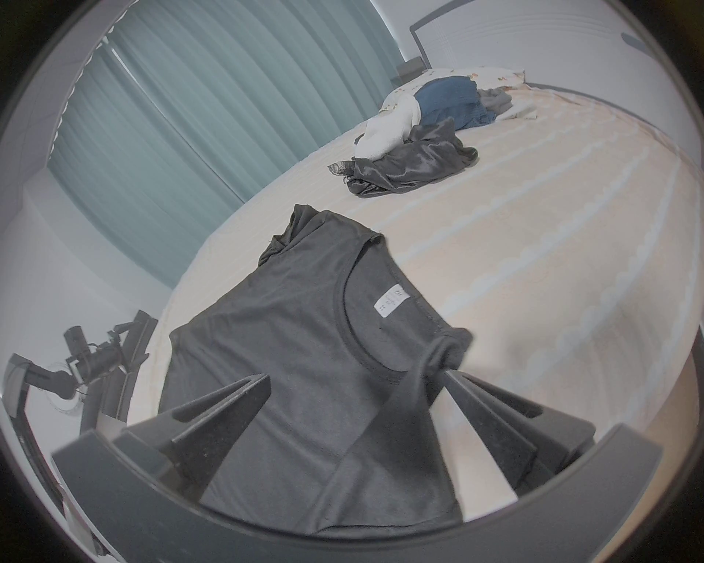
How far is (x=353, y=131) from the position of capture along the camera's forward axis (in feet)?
2.843

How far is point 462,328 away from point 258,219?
70.8 centimetres

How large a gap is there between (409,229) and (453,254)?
7.0cm

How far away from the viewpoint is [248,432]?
15.9 cm

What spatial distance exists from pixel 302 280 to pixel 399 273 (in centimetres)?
13.9

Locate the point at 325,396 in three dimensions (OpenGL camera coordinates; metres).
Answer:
(-0.023, -0.101, -0.152)

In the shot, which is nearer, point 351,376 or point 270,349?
point 351,376

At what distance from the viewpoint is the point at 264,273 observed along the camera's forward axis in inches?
13.27

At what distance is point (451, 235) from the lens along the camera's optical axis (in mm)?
188

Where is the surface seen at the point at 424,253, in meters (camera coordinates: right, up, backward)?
(0.078, 0.030, -0.193)

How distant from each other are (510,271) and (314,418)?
0.213m

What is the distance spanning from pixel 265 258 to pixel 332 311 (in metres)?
0.233

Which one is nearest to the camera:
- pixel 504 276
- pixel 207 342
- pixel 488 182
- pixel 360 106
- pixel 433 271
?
pixel 504 276

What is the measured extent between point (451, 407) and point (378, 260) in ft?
0.526

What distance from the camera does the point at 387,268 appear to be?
20.4 centimetres

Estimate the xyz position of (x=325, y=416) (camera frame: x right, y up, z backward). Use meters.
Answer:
(-0.022, -0.114, -0.141)

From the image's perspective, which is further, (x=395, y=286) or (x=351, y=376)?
(x=395, y=286)

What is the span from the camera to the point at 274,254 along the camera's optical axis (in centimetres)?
35.5

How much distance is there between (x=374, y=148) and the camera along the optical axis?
307 mm

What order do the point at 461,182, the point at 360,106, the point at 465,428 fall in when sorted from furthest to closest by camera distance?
the point at 360,106
the point at 461,182
the point at 465,428

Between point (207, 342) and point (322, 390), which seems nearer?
point (322, 390)

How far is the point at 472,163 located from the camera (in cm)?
24.1

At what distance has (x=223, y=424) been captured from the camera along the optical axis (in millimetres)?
50
